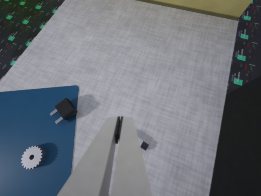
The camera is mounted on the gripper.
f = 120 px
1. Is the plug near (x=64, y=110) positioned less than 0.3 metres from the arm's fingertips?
Yes.
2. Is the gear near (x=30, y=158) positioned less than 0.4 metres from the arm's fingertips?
Yes.
